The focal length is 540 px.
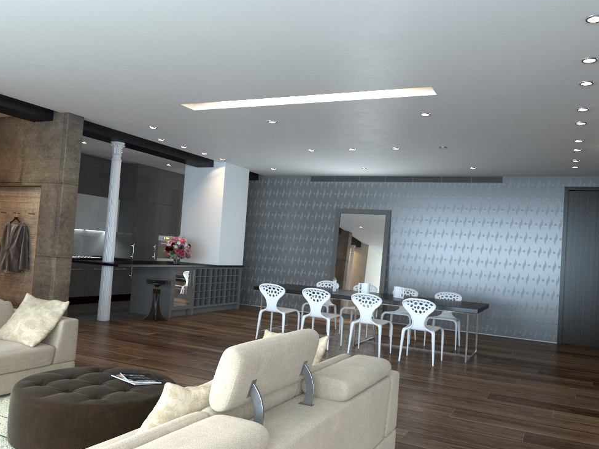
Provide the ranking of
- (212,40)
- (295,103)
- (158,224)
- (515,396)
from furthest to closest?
(158,224), (295,103), (515,396), (212,40)

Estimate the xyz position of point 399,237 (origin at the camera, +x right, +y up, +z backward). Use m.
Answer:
(2.04, -0.27, -11.08)

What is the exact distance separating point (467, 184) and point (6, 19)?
27.7ft

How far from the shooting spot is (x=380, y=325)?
720 cm

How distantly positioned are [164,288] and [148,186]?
338cm

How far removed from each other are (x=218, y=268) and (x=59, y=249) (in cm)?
394

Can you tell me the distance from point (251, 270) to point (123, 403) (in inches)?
365

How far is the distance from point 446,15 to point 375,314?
19.3 feet

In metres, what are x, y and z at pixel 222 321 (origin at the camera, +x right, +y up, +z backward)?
(-1.36, -1.71, -9.60)

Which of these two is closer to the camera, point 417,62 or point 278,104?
point 417,62

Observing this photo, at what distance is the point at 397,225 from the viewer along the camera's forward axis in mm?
11119

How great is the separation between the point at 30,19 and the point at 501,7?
137 inches

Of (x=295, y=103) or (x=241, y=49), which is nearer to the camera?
(x=241, y=49)

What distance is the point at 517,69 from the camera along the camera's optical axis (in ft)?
15.2

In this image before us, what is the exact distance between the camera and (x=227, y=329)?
8.73m

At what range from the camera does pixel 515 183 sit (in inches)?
402

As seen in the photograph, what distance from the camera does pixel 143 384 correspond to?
3644 millimetres

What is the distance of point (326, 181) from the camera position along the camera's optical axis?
11.9 m

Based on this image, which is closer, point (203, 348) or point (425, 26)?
point (425, 26)

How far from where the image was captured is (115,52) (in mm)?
4866

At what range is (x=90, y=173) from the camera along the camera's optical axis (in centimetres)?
1119

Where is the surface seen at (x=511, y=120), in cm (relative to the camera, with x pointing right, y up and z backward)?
(244, 120, -629)

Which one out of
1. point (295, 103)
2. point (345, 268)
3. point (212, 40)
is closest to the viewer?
point (212, 40)
